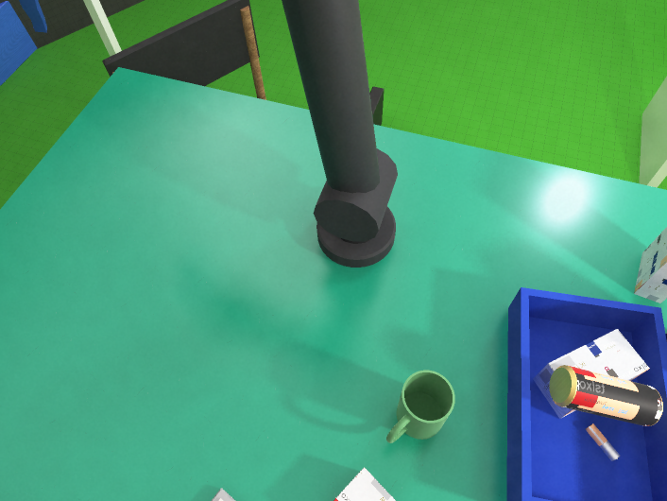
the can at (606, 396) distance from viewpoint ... 0.657 m.
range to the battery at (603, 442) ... 0.727 m.
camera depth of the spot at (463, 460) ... 0.736 m.
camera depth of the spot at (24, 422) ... 0.781 m.
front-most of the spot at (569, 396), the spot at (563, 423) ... The spot at (569, 396).
